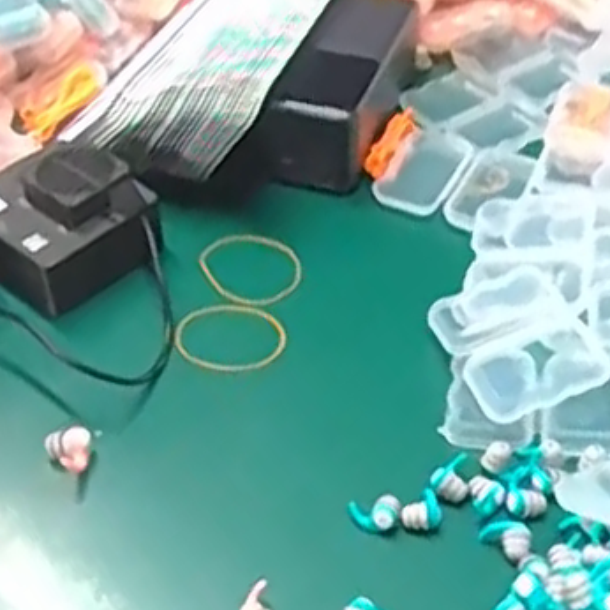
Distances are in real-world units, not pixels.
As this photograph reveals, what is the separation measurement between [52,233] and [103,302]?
4.0 centimetres

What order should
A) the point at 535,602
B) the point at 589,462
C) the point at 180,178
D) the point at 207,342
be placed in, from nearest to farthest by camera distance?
1. the point at 535,602
2. the point at 589,462
3. the point at 207,342
4. the point at 180,178

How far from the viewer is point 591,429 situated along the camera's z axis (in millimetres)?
438

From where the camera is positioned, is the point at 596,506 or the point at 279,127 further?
the point at 279,127

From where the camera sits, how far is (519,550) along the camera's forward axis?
1.309 feet

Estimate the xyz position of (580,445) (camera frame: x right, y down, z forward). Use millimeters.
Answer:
(111, 57, 432)

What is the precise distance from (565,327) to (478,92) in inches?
8.03

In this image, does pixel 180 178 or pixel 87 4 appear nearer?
pixel 180 178

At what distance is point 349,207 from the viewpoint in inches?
22.21

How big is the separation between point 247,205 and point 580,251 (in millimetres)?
171

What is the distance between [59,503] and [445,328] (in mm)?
182

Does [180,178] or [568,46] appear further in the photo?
[568,46]

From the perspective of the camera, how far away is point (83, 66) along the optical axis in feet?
2.00

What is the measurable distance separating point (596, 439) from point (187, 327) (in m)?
0.19

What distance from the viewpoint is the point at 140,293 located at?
505 mm

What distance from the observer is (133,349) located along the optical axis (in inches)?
18.79

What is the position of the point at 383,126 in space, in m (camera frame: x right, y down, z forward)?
(0.042, -0.096, 0.588)

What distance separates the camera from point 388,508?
16.11 inches

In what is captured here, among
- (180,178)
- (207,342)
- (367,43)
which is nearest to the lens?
(207,342)

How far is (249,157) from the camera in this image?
55.7 centimetres

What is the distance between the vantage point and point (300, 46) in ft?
1.84

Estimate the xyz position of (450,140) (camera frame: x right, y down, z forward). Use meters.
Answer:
(0.078, -0.088, 0.586)
